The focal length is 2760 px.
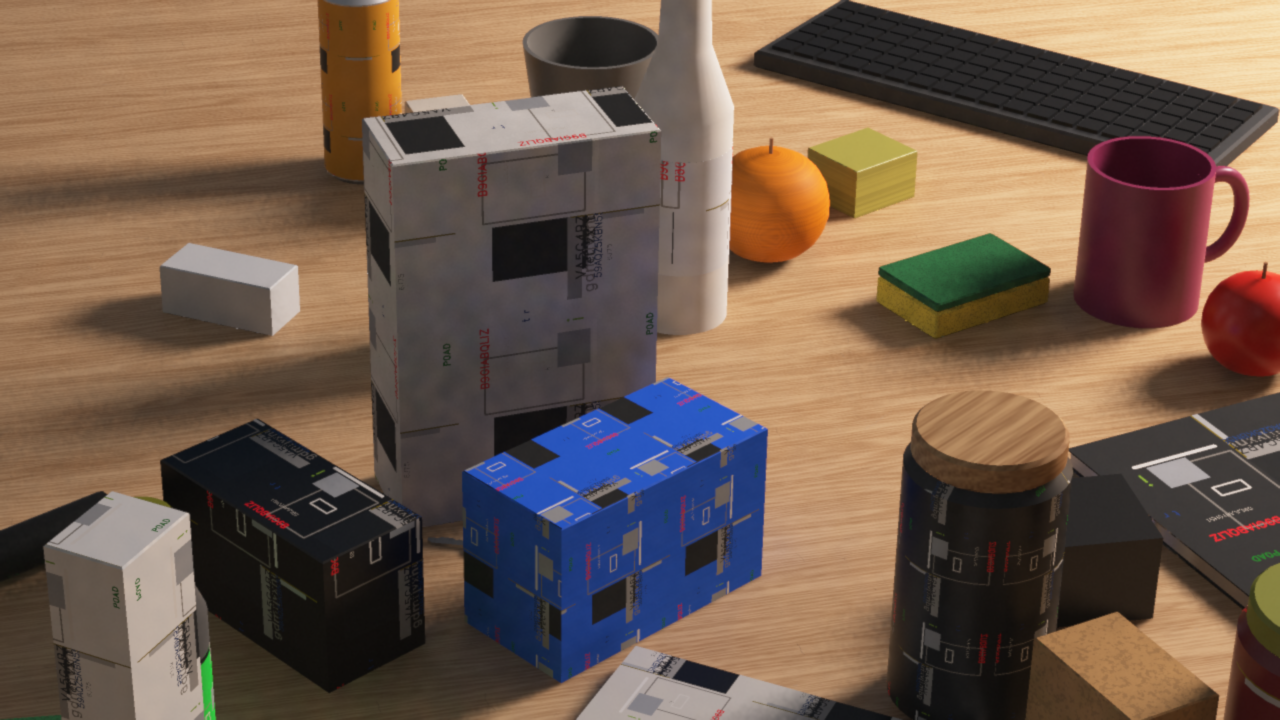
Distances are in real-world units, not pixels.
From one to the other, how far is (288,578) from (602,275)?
0.24 m

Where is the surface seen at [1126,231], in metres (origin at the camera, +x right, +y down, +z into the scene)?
(0.294, -0.078, 1.665)

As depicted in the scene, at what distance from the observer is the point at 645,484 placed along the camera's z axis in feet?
4.43

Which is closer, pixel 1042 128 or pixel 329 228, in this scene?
pixel 329 228

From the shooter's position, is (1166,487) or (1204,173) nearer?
(1166,487)

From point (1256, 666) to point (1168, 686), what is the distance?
1.89 inches

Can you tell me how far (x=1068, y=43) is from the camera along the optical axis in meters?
2.09

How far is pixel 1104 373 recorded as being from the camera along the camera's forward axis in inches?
64.66

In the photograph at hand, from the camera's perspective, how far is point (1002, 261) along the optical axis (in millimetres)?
1713

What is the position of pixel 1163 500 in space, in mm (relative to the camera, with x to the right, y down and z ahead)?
(284, 76, 1497)

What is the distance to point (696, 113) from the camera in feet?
5.28

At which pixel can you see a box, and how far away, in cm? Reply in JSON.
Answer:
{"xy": [300, 553], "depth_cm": 132.2}

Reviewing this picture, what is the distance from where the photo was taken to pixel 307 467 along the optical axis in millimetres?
1386

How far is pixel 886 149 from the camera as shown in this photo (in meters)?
1.83

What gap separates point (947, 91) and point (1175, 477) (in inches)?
20.50

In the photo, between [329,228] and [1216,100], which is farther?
[1216,100]

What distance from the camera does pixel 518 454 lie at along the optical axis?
137.3cm

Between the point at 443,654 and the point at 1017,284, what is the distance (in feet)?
1.63
